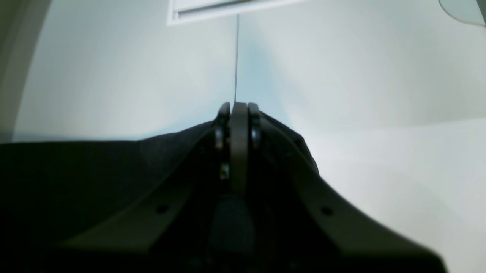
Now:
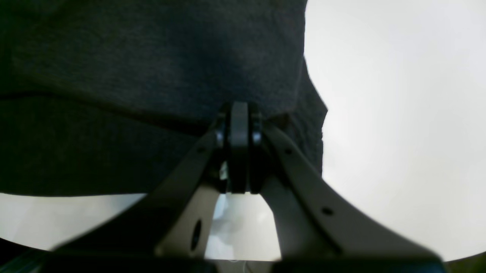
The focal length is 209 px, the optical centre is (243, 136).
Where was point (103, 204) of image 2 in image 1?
out of view
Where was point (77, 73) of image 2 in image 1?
out of view
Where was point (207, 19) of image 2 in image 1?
out of view
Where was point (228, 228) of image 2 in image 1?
out of view
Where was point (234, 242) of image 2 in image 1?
out of view
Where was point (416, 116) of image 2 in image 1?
out of view
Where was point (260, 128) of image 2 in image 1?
on the gripper
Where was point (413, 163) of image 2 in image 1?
out of view
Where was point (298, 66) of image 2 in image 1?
out of view
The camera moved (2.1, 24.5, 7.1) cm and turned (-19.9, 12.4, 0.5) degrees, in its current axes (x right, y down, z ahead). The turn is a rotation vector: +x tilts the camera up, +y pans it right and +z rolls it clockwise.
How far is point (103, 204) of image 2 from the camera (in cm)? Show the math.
Match in image 1: out of view, so can't triangulate
Depth ≈ 19.3 cm
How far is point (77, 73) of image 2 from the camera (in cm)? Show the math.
Match in image 1: out of view, so can't triangulate
Depth ≈ 16.7 cm
